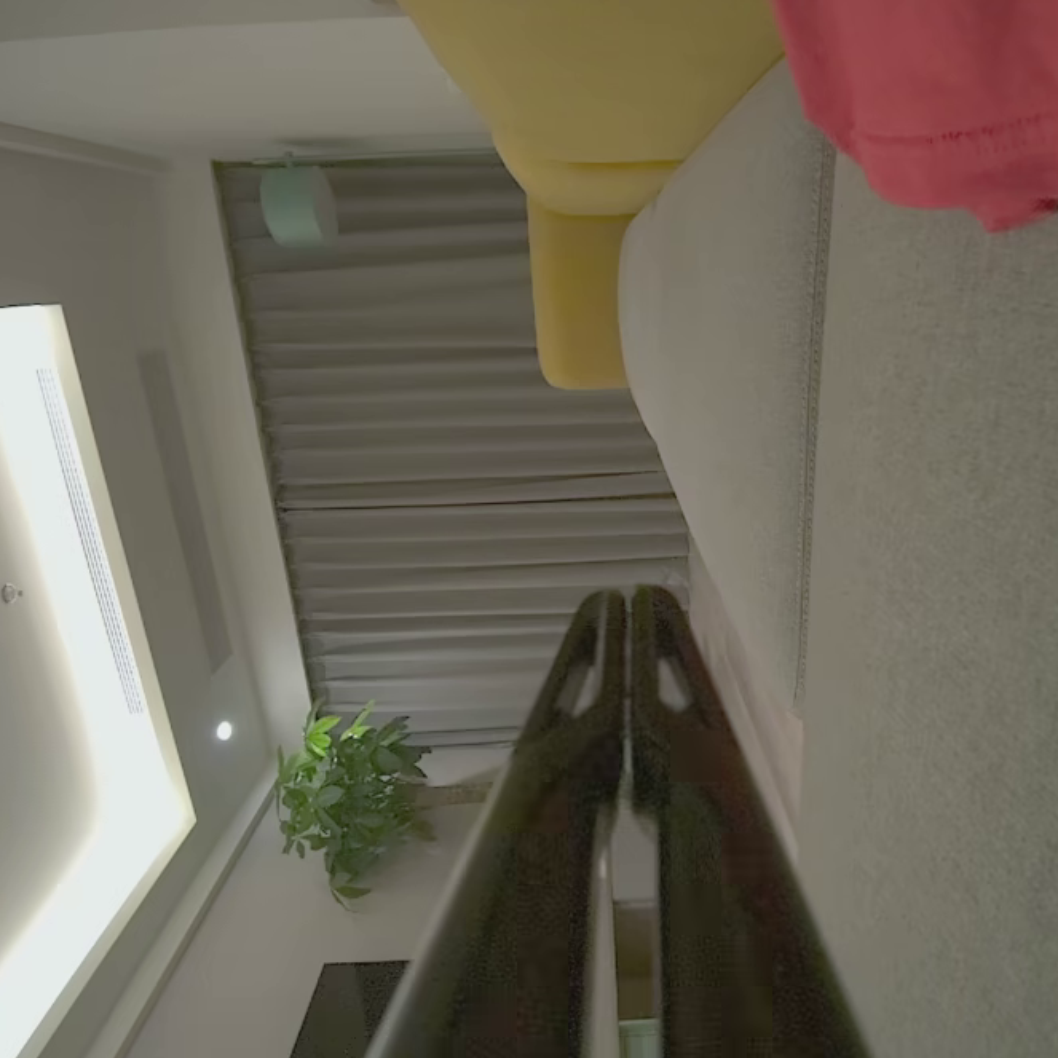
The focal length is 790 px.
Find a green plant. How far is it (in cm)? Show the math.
Pixel: (353, 773)
Endpoints: (287, 851), (412, 744)
Apparent size = √((412 − 287)² + (851 − 744)²) = 165 px
Physical size ≈ 68.1 cm
Distance = focal length × physical size / apparent size = 790 × 68.1 / 165 = 326.1 cm
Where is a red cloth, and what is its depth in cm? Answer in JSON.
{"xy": [991, 31], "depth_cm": 16.0}
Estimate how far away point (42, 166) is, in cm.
260.5
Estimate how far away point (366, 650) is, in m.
4.054
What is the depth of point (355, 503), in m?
3.801
